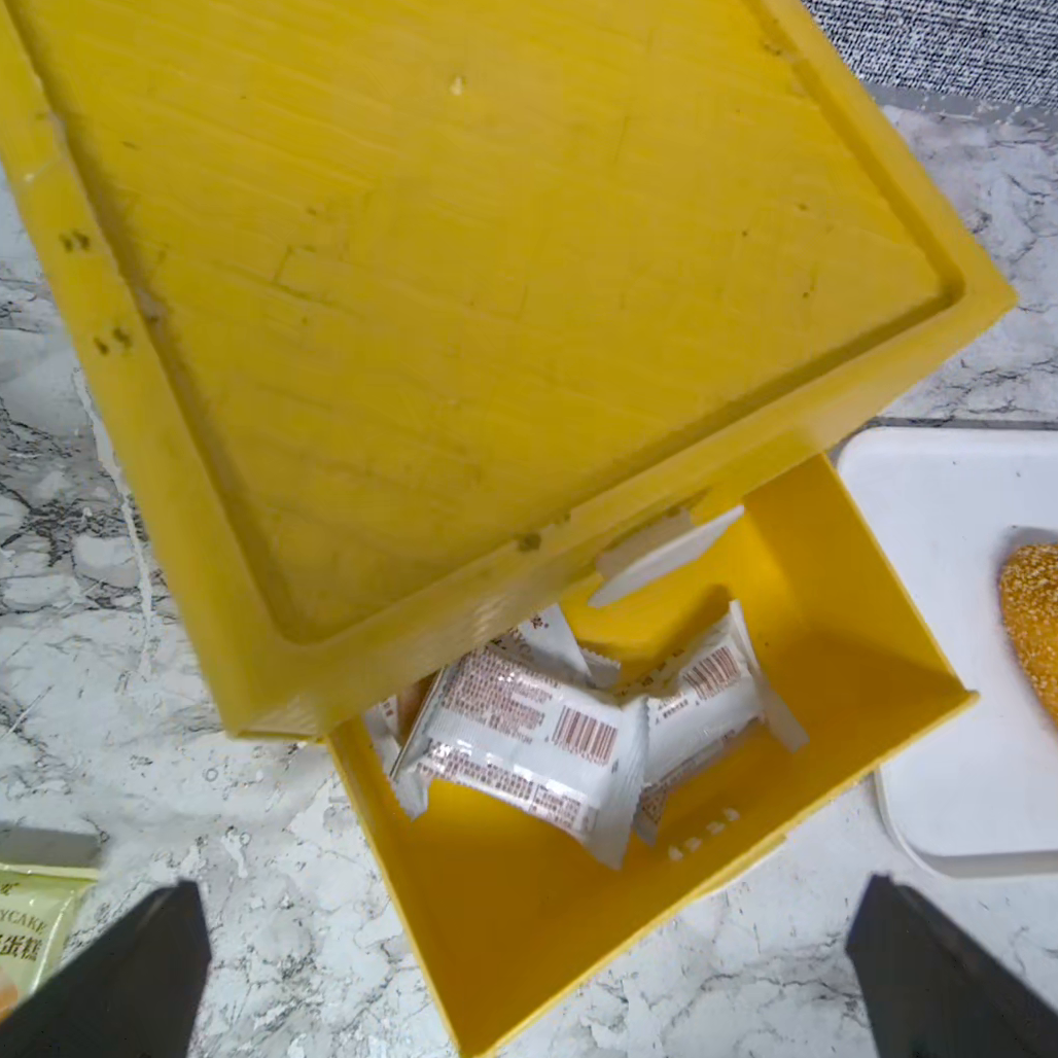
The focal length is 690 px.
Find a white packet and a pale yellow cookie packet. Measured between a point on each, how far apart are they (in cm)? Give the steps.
White packet: pixel (521, 736), depth ≈ 22.4 cm
Pale yellow cookie packet: pixel (12, 908), depth ≈ 27.5 cm
Offset in the image plane ≈ 21.8 cm
Depth offset = 27.5 - 22.4 = 5.1 cm
Total distance = √(offset in the image plane² + depth offset²) = √(21.8² + 5.1²) = 22.4 cm
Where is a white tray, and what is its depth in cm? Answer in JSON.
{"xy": [994, 805], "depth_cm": 34.7}
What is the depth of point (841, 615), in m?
0.258
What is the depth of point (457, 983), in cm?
19.7
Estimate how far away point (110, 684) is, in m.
0.314
